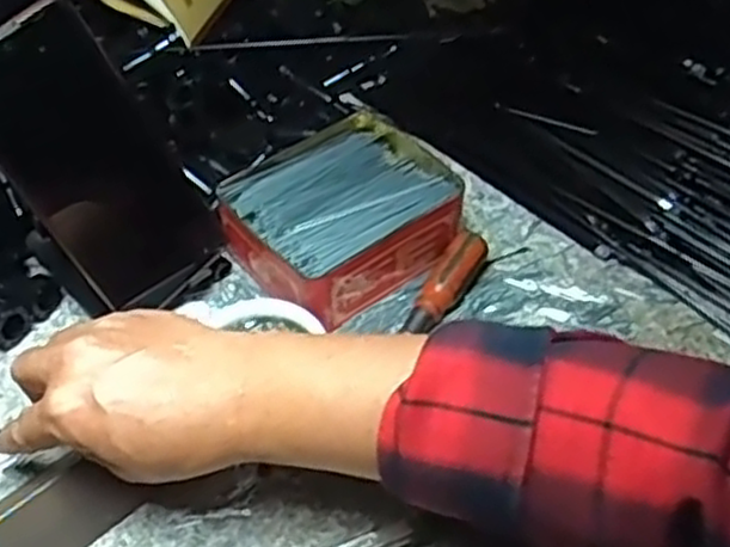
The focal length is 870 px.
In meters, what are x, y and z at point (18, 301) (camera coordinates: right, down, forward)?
(-0.198, 0.016, 0.487)

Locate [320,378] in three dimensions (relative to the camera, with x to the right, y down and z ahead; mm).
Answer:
(-18, 41, 343)

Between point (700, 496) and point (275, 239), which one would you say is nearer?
point (700, 496)

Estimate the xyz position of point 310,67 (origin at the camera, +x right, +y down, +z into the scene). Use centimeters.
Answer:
(-4.2, -15.8, 66.1)

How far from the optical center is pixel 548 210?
55.7 centimetres

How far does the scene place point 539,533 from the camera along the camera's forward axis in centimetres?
32.3

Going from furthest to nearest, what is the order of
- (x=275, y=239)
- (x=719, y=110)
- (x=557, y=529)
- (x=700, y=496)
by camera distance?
1. (x=719, y=110)
2. (x=275, y=239)
3. (x=557, y=529)
4. (x=700, y=496)

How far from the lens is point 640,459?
0.294 m

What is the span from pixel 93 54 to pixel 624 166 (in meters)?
0.324

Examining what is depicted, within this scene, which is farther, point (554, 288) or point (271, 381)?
point (554, 288)

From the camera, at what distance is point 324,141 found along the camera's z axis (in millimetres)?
546

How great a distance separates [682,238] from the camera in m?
0.522

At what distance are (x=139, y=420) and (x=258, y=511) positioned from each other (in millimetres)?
97

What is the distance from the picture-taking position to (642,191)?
1.773ft

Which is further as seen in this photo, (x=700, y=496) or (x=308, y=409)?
(x=308, y=409)

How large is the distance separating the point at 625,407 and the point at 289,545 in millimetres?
181

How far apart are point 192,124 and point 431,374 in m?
0.289

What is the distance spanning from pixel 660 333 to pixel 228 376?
0.261m

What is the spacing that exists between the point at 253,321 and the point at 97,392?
0.446ft

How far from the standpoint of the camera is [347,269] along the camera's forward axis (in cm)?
48.1

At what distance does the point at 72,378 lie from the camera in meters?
0.355

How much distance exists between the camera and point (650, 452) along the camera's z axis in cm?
29.3

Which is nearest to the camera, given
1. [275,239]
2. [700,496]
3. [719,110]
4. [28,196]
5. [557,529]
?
[700,496]
